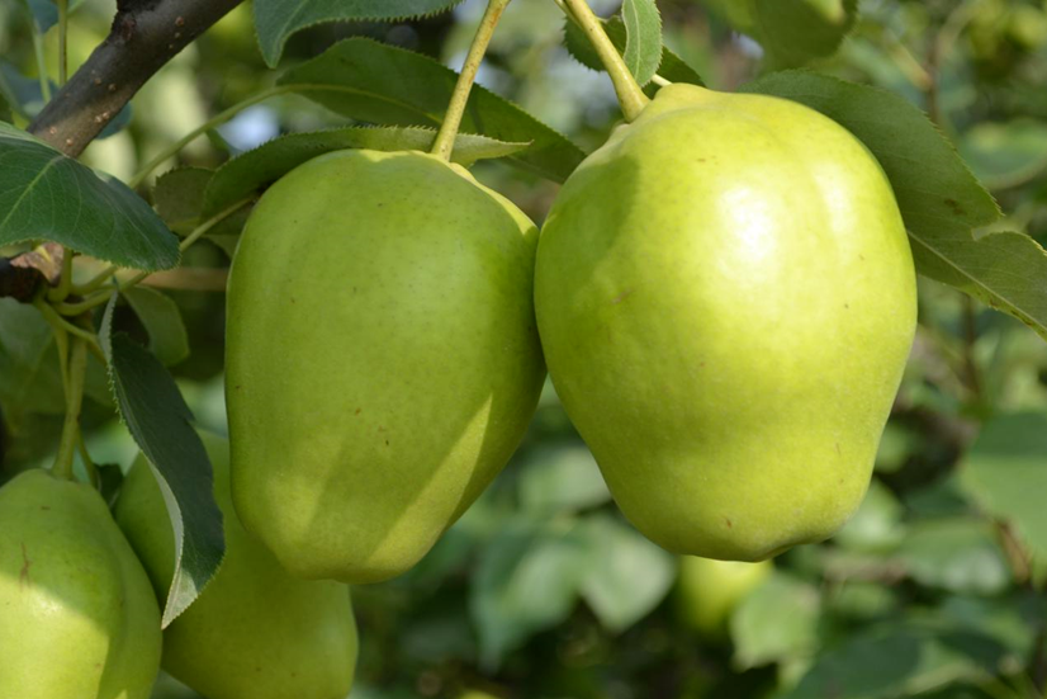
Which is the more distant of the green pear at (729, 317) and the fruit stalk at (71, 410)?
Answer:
The fruit stalk
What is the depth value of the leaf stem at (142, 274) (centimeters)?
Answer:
Around 42.4 cm
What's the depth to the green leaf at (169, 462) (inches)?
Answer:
Around 16.3 in
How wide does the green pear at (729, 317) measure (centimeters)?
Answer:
Around 7.1 cm
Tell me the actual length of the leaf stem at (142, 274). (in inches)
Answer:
Around 1.9 in
